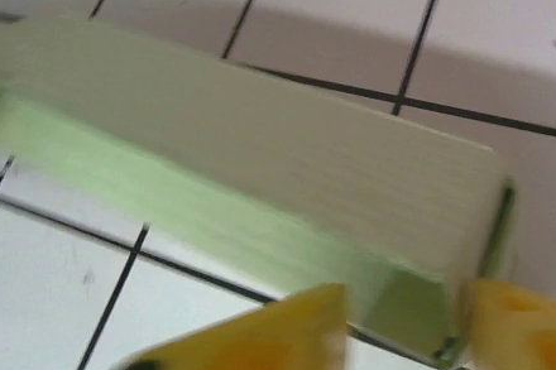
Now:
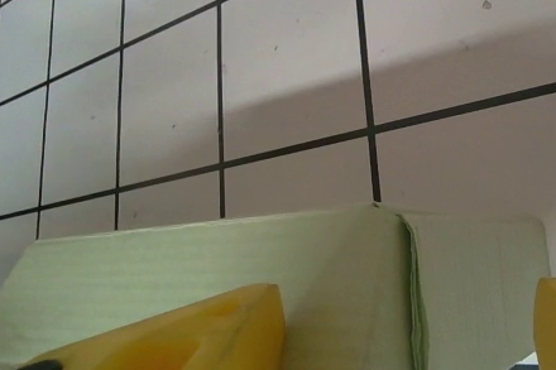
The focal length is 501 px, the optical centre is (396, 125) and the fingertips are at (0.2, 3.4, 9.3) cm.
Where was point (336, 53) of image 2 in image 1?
[394, 15]
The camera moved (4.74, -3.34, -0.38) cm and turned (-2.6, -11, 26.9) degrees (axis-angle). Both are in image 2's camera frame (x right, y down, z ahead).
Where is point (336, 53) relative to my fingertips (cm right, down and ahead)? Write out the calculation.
Match in image 1: (394, 15)
Lens distortion: small
Without the rotation = (394, 15) rotated by (2.6, 11, -26.9) degrees = (432, -19)
Shift in x = 432 − 336 = 96 px
Pixels from centre = 432 − 396 = 36 px
Depth = (focal length × move right − pixels from centre × move ahead) ÷ shift = (501 × 4.74 − 36 × (-0.38)) ÷ 96 = (2374.74 − (-13.68)) ÷ 96 = 2388.42 ÷ 96 = 24.9 cm
Right of the camera = (x − centre x) × depth ÷ focal length = (336 − 396) × 24.9 ÷ 501 = -3.0 cm
Down from the camera = (y − centre y) × depth ÷ focal length = (53 − 125) × 24.9 ÷ 501 = -3.6 cm
From the fingertips = (right, down, depth) − fingertips = (-3.0, -3.6, 24.9) − (0.2, 3.4, 9.3) = (-3.2, -7.0, 15.6) cm
Between the fingers? no
